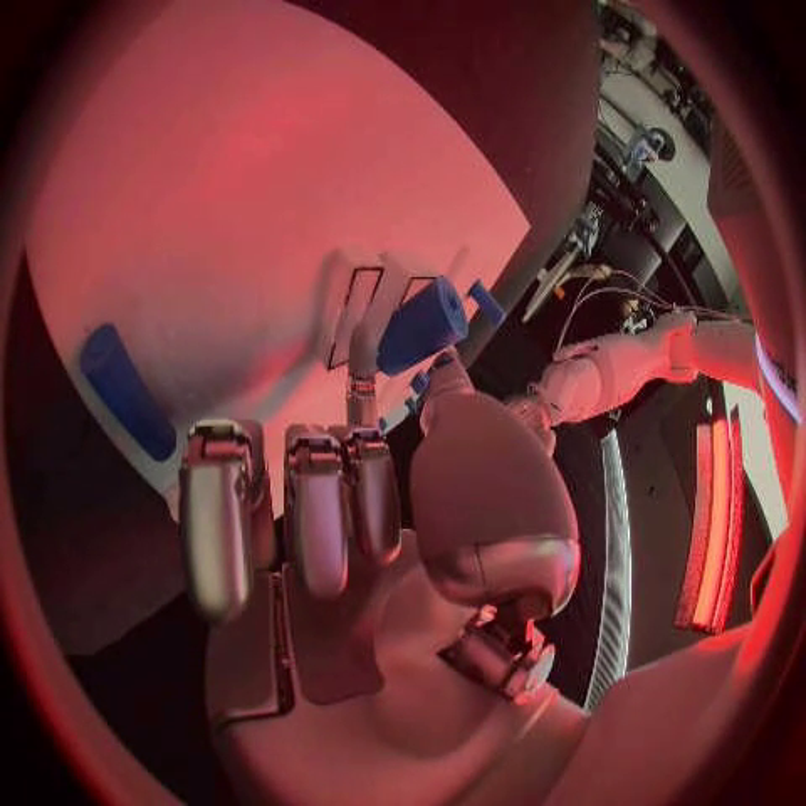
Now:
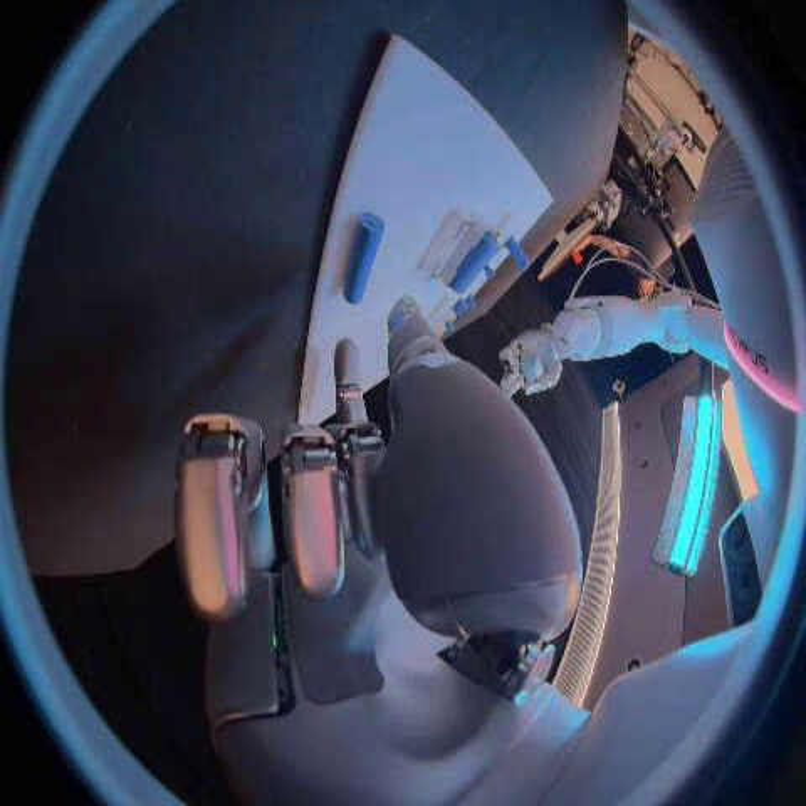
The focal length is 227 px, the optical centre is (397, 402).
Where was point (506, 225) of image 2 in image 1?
[462, 264]
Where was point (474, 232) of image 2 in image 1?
[390, 286]
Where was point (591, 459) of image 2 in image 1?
[594, 497]
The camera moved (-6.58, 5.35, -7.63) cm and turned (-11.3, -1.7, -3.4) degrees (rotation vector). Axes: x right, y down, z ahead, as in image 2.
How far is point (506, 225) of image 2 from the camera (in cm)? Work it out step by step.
Match in image 1: (462, 264)
Lens distortion: too large to triangulate
Estimated depth: about 23.9 cm
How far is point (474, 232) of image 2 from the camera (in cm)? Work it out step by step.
Match in image 1: (390, 286)
Lens distortion: too large to triangulate
Estimated depth: about 17.4 cm
